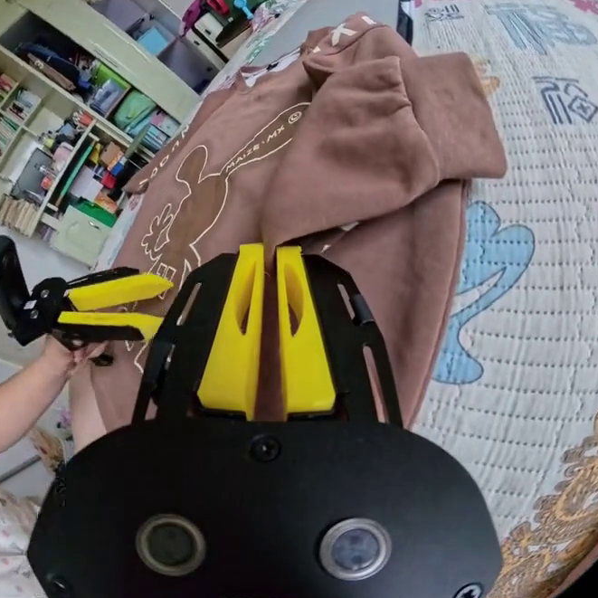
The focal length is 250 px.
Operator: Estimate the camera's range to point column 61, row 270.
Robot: 1938 millimeters
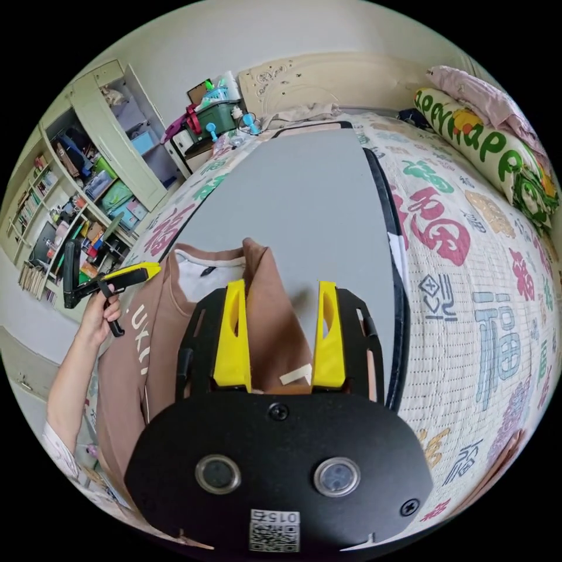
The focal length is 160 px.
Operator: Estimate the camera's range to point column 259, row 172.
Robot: 439 millimeters
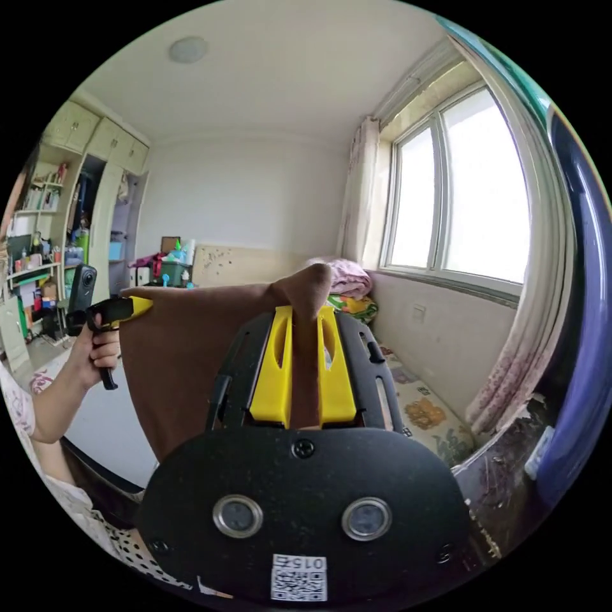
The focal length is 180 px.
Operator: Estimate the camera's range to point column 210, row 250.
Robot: 2279 millimeters
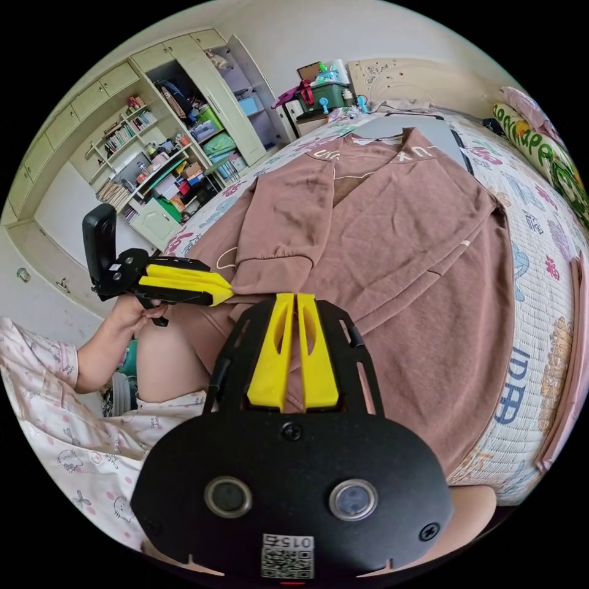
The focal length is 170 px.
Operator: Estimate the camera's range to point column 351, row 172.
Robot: 316 millimeters
